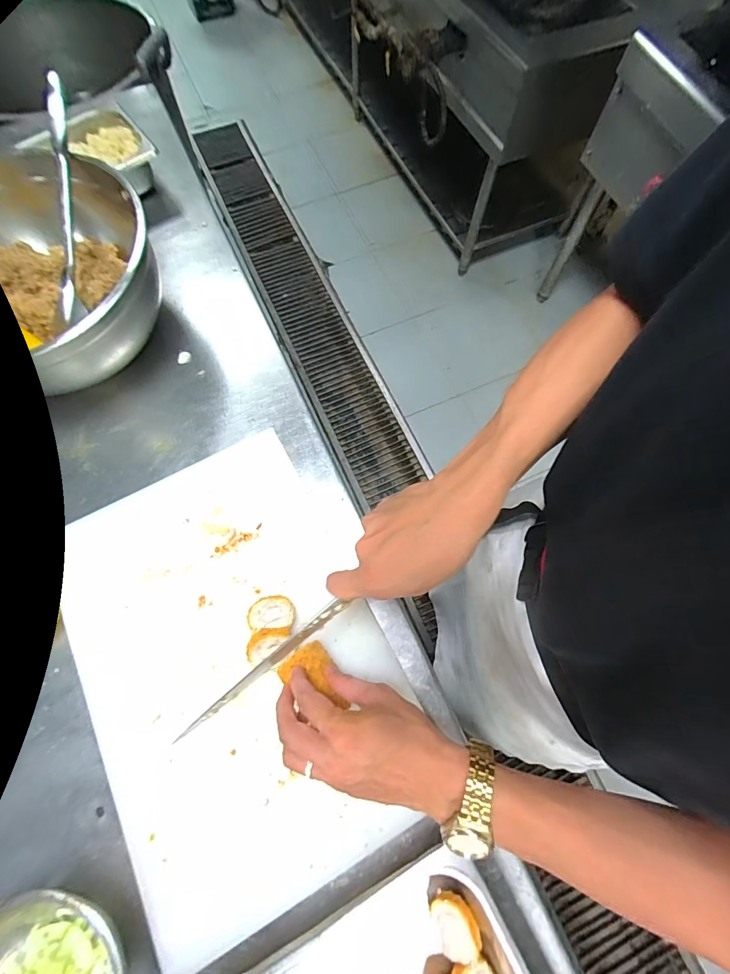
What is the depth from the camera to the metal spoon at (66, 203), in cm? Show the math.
Opposite edges: (58, 75), (74, 325)
Physical span across the view ≈ 32.3 cm
Span in pixels = √((74 - 58)² + (325 - 75)²) = 251 px
Focal length ≈ 390 px
Distance = focal length × physical span / span in pixels = 390 × 32.3 / 251 = 50.2 cm
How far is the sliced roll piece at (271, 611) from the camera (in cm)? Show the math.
Opposite edges: (247, 614), (295, 614)
Physical span across the view ≈ 5.4 cm
Span in pixels = 295 - 247 = 48 px
Distance = focal length × physical span / span in pixels = 390 × 5.4 / 48 = 43.9 cm
